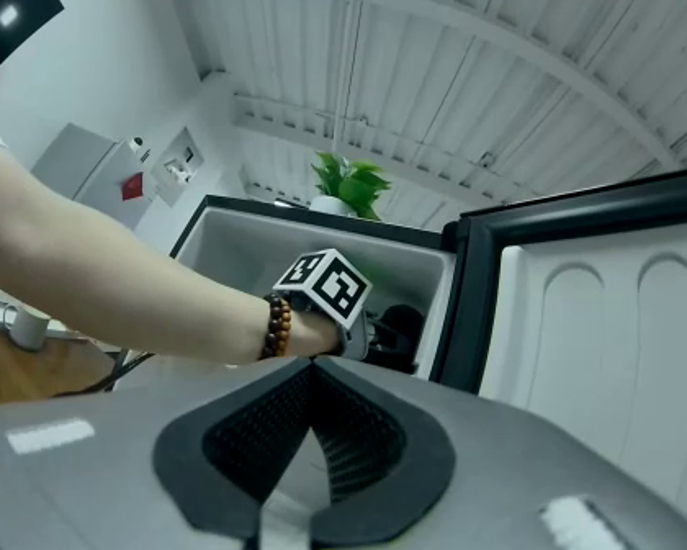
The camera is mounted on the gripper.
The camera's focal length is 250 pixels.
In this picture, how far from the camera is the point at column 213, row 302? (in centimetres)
18.9 centimetres
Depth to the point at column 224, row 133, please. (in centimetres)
226.9 centimetres
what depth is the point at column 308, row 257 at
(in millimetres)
291 millimetres
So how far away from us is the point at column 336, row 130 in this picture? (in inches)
78.1 inches
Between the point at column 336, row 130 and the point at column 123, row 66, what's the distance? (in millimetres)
1803 millimetres
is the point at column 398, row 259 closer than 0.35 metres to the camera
Yes
